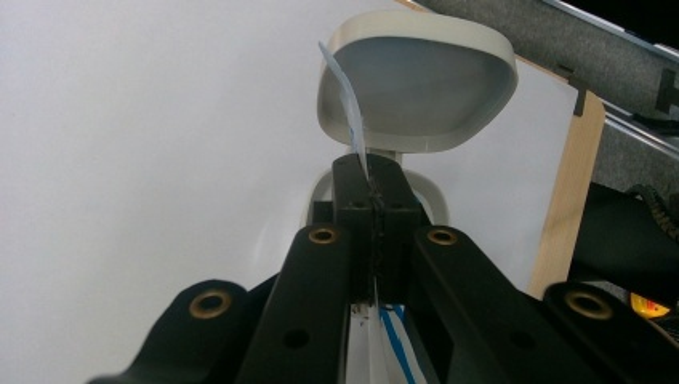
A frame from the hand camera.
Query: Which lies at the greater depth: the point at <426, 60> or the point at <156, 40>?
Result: the point at <156, 40>
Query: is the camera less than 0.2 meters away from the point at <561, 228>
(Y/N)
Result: N
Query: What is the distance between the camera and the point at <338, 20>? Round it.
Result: 0.33 meters
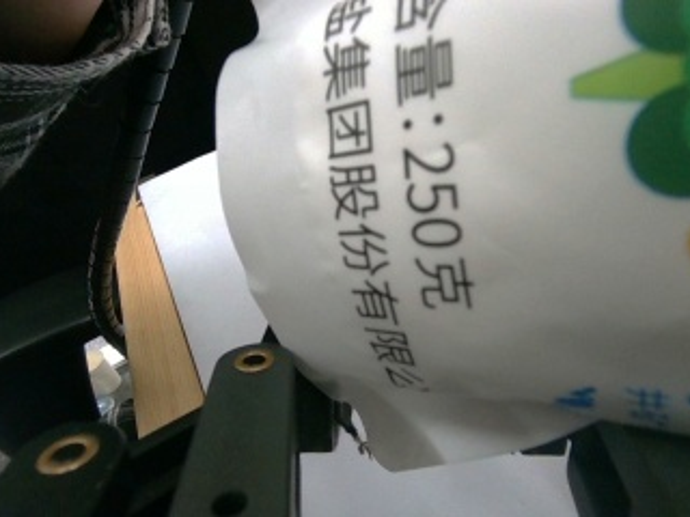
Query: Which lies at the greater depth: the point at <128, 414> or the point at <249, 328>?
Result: the point at <128, 414>
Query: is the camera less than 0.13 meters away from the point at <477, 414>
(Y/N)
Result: Y
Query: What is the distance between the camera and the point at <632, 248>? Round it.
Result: 0.04 meters
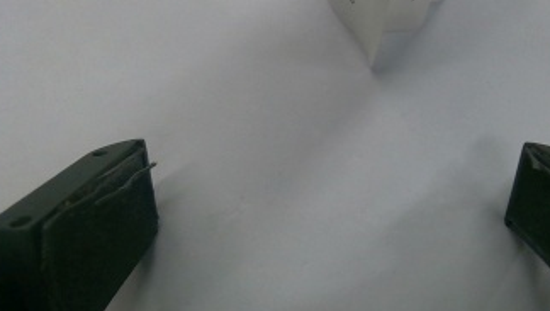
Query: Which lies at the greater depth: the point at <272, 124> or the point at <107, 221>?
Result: the point at <272, 124>
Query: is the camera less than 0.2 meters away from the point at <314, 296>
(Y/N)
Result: Y
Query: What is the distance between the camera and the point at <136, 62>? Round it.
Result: 0.12 meters
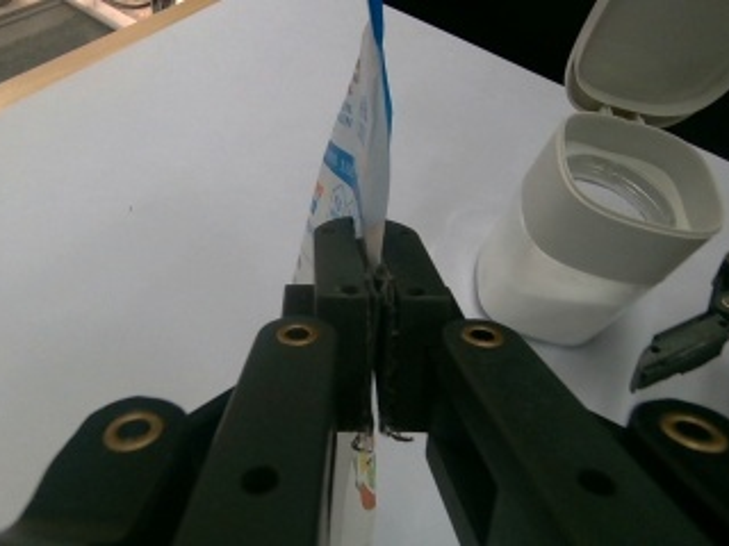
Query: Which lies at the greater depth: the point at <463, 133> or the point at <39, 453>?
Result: the point at <463, 133>
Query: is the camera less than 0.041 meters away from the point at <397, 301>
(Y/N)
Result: N
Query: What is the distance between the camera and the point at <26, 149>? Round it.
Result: 0.30 meters
